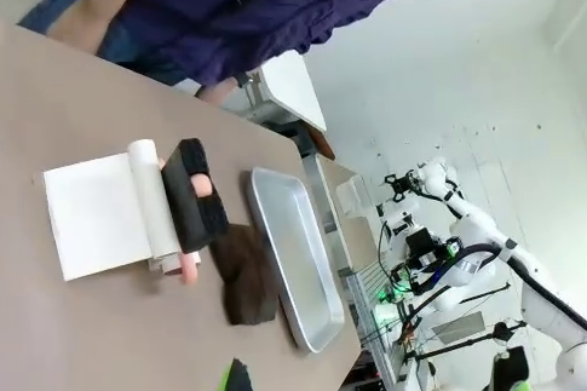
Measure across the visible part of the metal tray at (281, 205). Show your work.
Physical size ≈ 36.5 cm
Edges: (270, 171), (326, 345)
Size in the image = √((326 − 270)² + (345 − 171)²) = 183 px
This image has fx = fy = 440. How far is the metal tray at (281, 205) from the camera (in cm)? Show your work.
Distance from the camera = focal length × physical size ÷ size in the image = 440 × 36.5 ÷ 183 = 87.8 cm
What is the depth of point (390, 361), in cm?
216.6
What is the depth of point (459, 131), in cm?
382.1
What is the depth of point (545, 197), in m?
3.62
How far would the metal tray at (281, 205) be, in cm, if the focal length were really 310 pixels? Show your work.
Distance from the camera = focal length × physical size ÷ size in the image = 310 × 36.5 ÷ 183 = 61.8 cm
